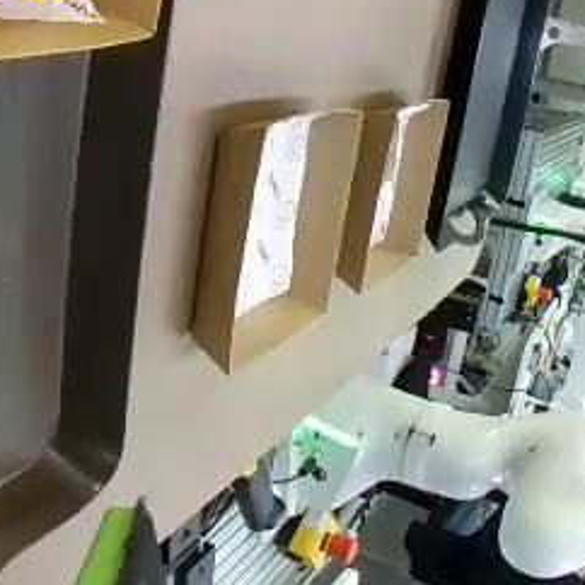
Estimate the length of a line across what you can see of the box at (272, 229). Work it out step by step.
Physical size: about 14.7 cm
Opposite edges: (251, 360), (291, 117)
Size in pixels = sqrt((291 - 251)^2 + (360 - 117)^2) = 246 px
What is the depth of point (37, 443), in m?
0.363
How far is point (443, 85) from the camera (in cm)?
80.5
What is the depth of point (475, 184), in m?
1.000
